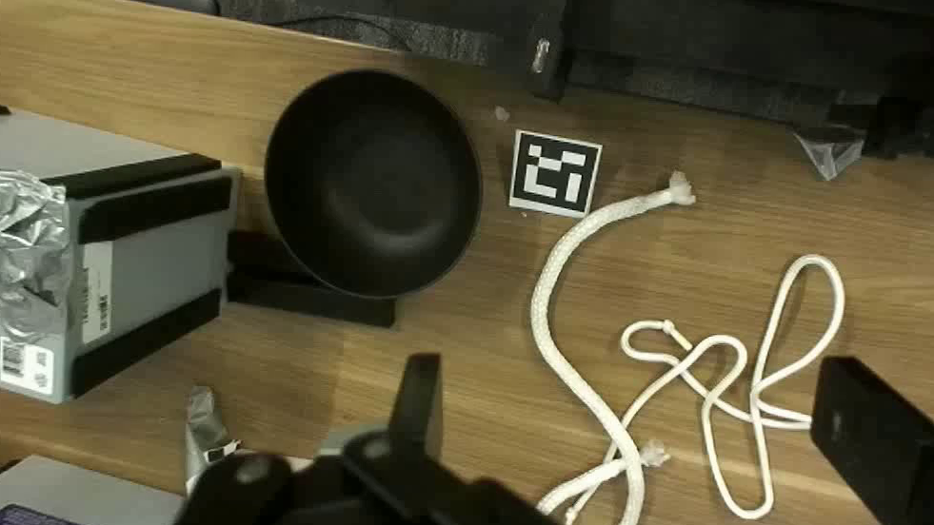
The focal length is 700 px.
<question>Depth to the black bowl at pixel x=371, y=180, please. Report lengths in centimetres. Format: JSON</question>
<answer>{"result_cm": 58.2}</answer>
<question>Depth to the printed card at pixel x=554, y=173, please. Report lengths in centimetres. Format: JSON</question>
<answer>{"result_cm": 54.4}</answer>
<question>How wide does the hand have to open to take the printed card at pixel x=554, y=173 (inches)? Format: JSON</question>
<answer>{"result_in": 2.6}</answer>
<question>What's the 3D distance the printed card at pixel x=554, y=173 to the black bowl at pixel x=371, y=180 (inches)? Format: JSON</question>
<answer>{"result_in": 6.1}</answer>
